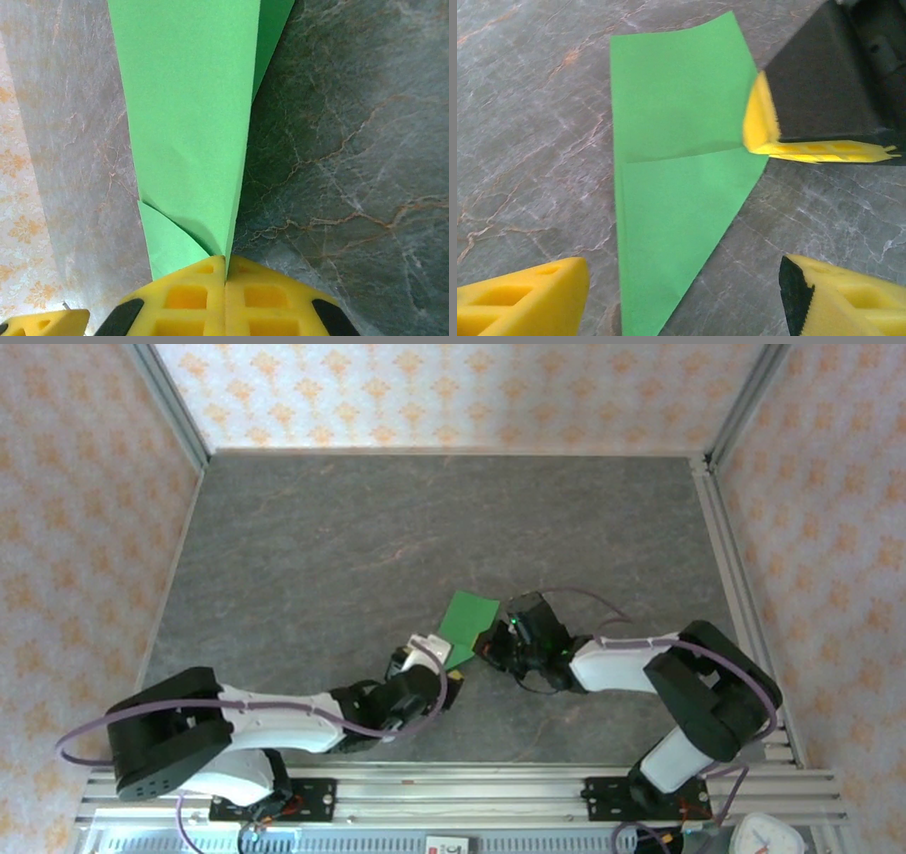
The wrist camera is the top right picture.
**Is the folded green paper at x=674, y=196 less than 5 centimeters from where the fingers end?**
No

